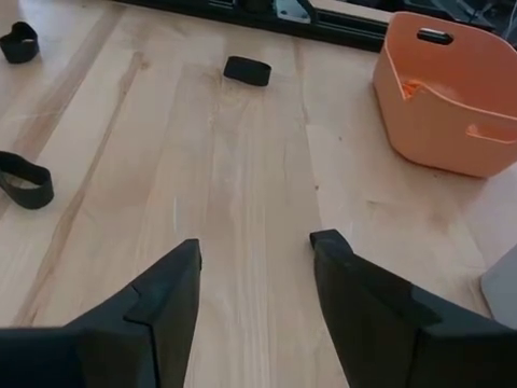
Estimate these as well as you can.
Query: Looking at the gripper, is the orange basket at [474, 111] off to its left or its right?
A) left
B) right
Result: B
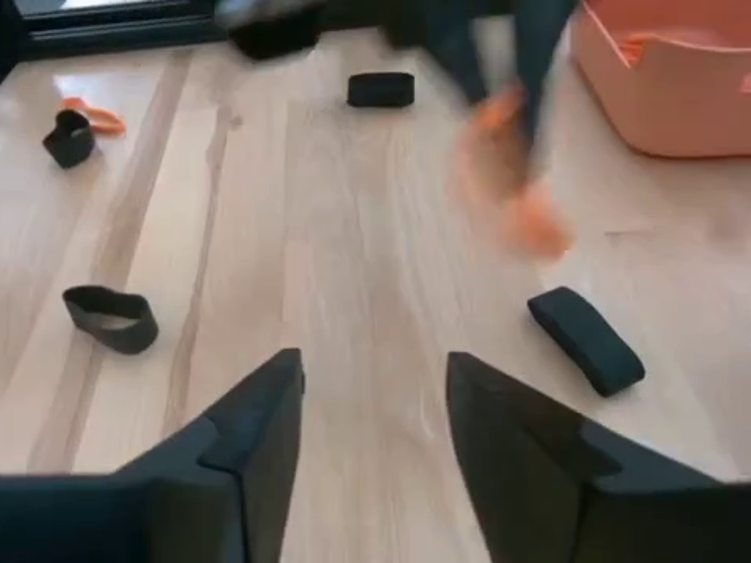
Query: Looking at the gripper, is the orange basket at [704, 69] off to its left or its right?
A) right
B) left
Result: A
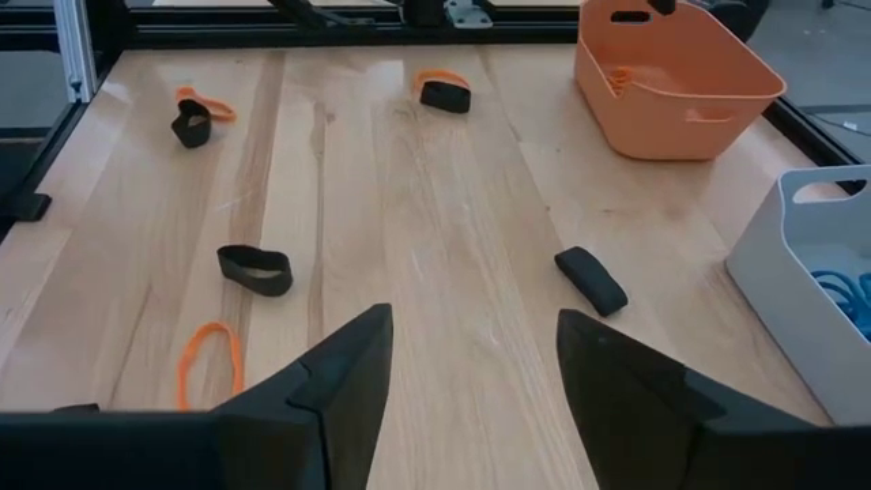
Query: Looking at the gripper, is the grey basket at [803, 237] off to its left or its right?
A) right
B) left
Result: A
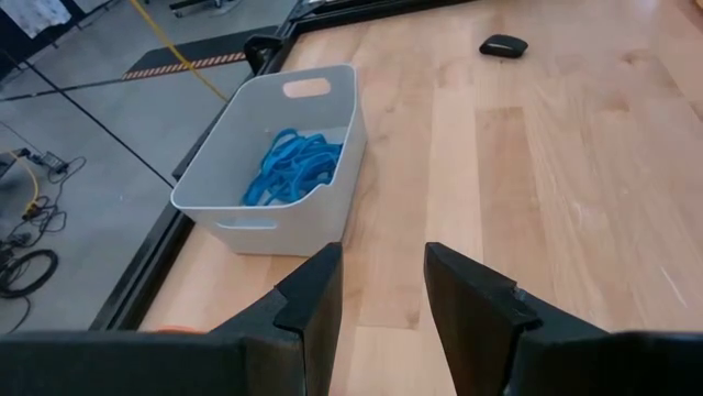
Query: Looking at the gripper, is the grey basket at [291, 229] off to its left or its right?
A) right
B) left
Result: B
